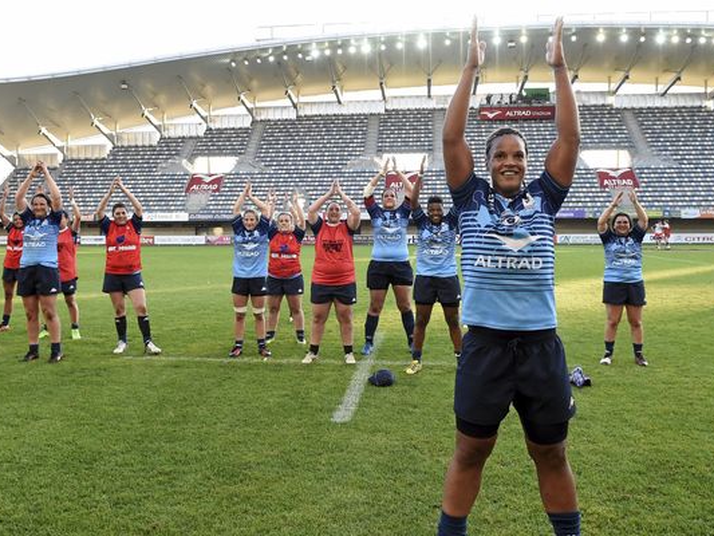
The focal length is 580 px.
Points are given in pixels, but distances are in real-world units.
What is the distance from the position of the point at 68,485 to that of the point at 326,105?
52.2 m

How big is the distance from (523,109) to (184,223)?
2862cm

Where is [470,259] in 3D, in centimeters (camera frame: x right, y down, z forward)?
(55, -4, 282)

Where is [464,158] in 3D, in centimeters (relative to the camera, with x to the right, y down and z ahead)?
(51, -52, 280)

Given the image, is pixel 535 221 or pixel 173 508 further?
pixel 173 508

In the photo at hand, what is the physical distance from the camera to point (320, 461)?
4.30m

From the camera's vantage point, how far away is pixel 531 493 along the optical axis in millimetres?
3819

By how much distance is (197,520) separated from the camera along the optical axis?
3.43 meters

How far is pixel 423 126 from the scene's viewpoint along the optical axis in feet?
163

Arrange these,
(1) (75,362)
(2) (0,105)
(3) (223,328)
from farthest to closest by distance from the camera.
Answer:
(2) (0,105) → (3) (223,328) → (1) (75,362)

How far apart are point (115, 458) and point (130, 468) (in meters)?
0.25

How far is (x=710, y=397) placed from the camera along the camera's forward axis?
5989mm

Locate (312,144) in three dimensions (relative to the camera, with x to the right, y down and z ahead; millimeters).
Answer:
(-3812, -10659, 49822)

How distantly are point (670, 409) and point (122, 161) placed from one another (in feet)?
173

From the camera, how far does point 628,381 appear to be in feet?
21.9

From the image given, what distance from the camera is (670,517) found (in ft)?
11.5

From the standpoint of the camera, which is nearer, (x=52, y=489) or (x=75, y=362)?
(x=52, y=489)

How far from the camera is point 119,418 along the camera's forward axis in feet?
17.4

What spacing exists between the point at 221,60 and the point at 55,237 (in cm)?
4063

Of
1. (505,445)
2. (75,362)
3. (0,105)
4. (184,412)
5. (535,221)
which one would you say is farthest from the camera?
(0,105)

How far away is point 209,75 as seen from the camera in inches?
1838

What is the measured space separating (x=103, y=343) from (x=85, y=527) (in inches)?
236

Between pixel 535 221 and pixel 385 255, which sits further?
pixel 385 255
